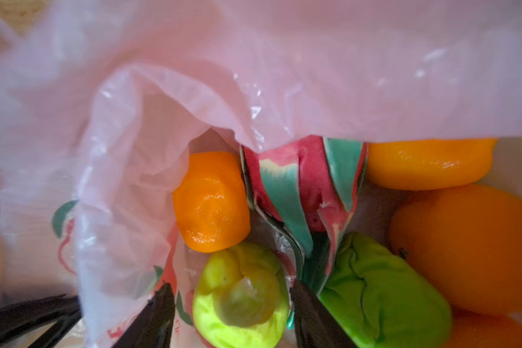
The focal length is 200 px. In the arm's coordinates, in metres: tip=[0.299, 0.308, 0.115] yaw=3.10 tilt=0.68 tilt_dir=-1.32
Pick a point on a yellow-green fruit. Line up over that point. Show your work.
Yellow-green fruit: at (239, 308)
Spot straight below the gripper: (247, 267)
Gap right in the image ≈ -0.004 m
Gap up in the image ≈ -0.021 m
Image right, in the arm's axes = (cos(yaw), sin(yaw)) = (cos(3.10), sin(3.10)) = (-0.999, 0.042)
Image up, in the arm's axes = (-sin(yaw), cos(yaw)) = (-0.042, -0.999)
Move = gap right * image right + gap up * image up = -0.004 * (-0.999, 0.042) + (-0.021) * (-0.042, -0.999) = (0.005, 0.021) m
Goal = tip + move = (0.299, 0.308) + (0.005, 0.021) = (0.304, 0.329) m
Length of the move = sqrt(0.005^2 + 0.021^2) = 0.022 m
Lined up before the move (within 0.02 m)? 0.022 >= 0.02, so no
